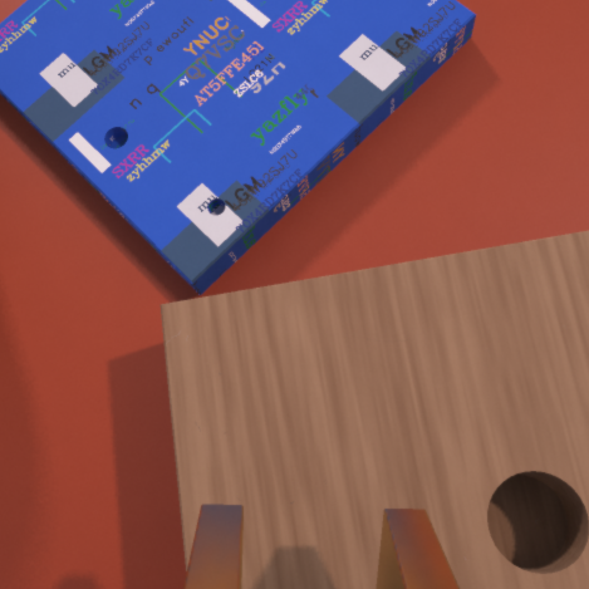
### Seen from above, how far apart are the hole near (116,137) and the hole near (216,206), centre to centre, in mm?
34 mm

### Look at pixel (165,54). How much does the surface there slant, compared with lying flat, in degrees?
0°

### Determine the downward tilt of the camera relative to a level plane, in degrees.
73°

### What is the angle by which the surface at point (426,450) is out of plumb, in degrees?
90°

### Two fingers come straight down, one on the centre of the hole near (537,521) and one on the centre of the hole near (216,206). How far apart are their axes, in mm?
98 mm

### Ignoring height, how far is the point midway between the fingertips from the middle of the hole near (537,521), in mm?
41 mm

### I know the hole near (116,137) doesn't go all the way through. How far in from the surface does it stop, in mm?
5 mm

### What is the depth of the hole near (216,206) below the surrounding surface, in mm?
4 mm

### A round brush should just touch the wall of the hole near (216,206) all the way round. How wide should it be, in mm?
5 mm

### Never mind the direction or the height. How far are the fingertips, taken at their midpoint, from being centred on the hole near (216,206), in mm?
83 mm

